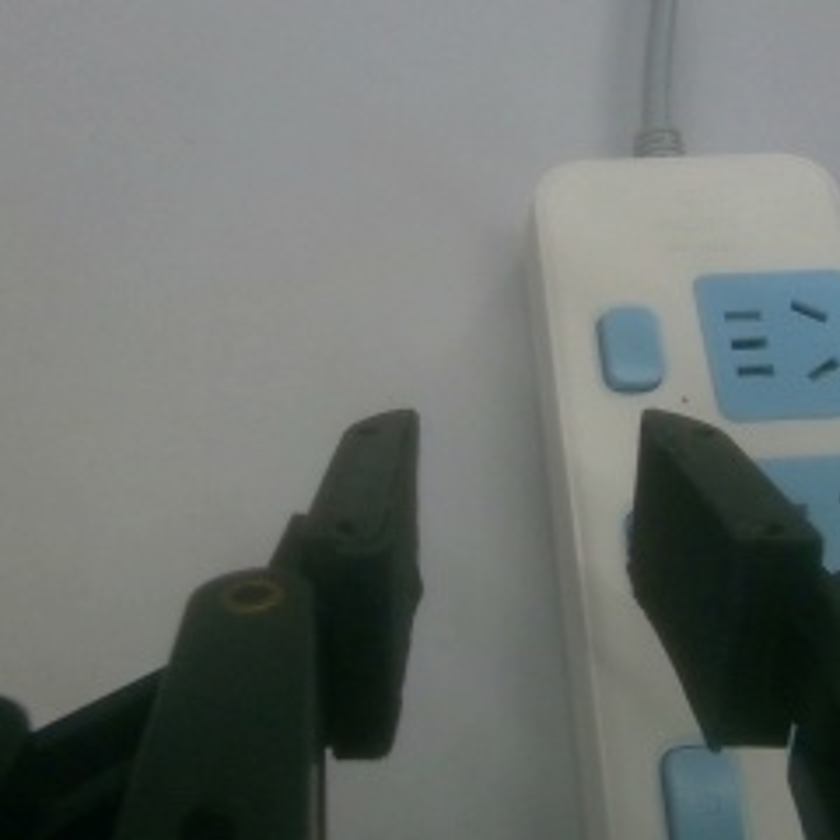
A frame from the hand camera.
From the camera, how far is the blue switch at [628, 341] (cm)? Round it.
About 16 cm from the camera.

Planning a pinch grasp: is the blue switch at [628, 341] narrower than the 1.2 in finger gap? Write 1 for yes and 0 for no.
1

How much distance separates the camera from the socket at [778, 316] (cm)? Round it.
Somewhere near 16 cm.

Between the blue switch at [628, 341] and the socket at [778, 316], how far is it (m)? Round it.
Just about 0.03 m.

